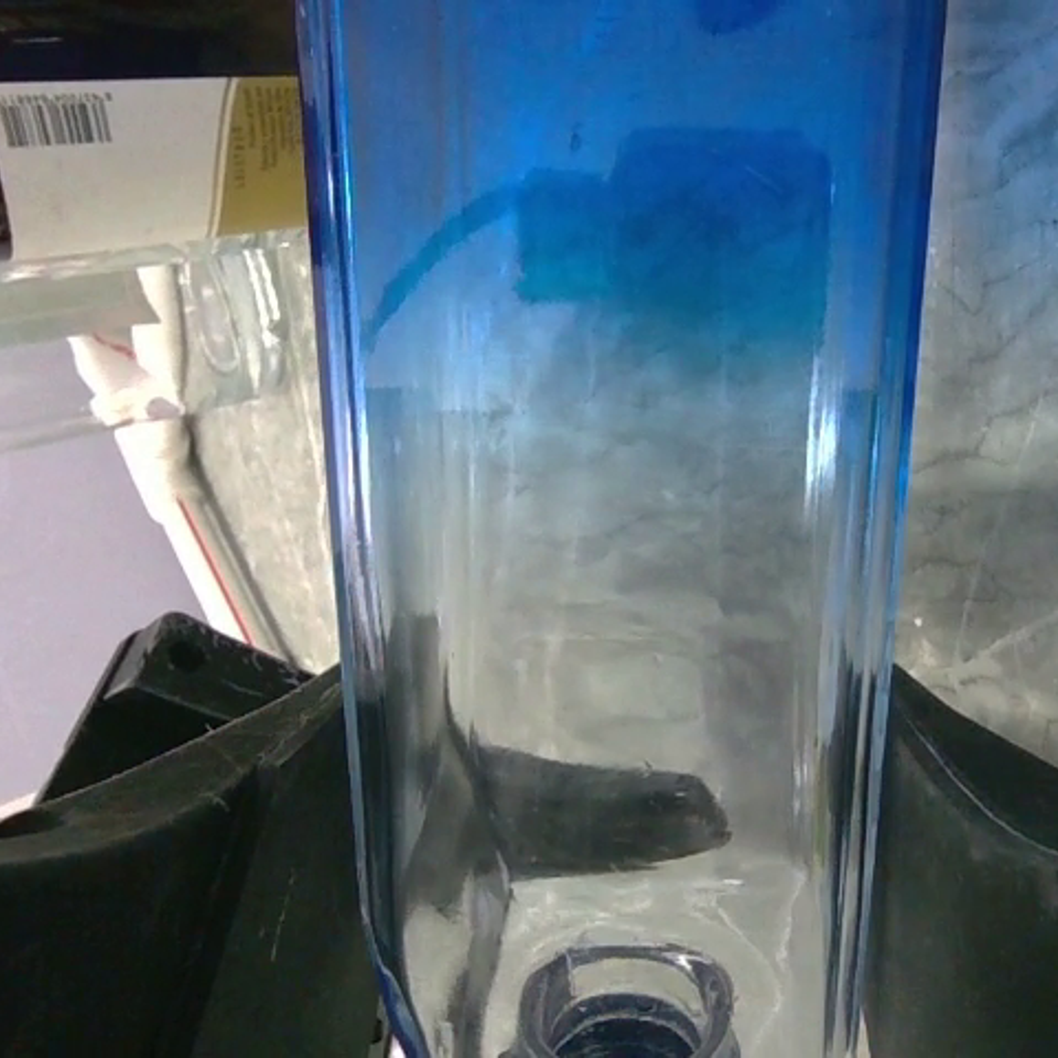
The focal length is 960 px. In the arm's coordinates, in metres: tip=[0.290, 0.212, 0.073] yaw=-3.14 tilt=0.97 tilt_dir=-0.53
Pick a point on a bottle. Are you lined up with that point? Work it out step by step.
Bottle: at (618, 186)
Where the gripper would land, going straight down: (883, 540)
Gap right in the picture ≈ 0.023 m (measured parallel to the ground, though from here the point appears left of the landing spot)
Gap up in the picture ≈ 0.071 m
Picture right, in the arm's axes = (cos(yaw), sin(yaw)) = (cos(-3.14), sin(-3.14)) = (-1.000, -0.002)
Picture up, in the arm's axes = (-sin(yaw), cos(yaw)) = (0.002, -1.000)
Move = gap right × picture right + gap up × picture up = 0.023 × (-1.000, -0.002) + 0.071 × (0.002, -1.000) = (-0.023, -0.071) m
Target = tip + move = (0.290, 0.212) + (-0.023, -0.071) = (0.267, 0.141) m
Length of the move = √((-0.023)² + (-0.071)²) = 0.075 m
Lined up (within 0.02 m)? 0.075 ≥ 0.02, so no
